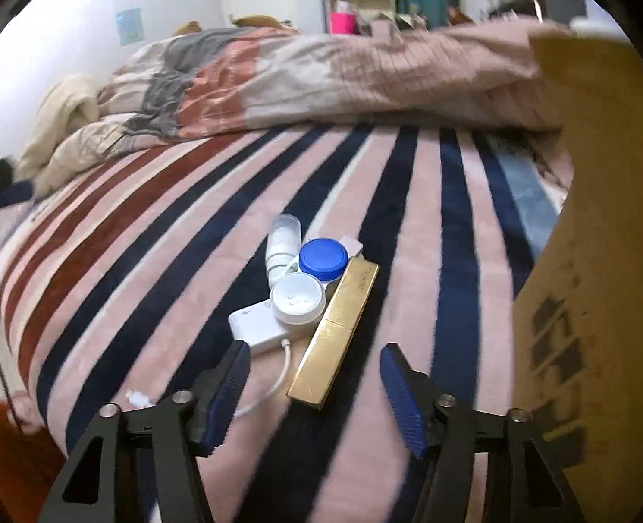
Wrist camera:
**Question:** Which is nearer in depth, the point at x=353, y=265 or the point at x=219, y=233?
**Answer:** point at x=353, y=265

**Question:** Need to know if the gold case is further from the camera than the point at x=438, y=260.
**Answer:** no

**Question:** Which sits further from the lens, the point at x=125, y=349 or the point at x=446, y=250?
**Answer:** point at x=446, y=250

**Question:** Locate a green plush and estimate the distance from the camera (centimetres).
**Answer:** not in this picture

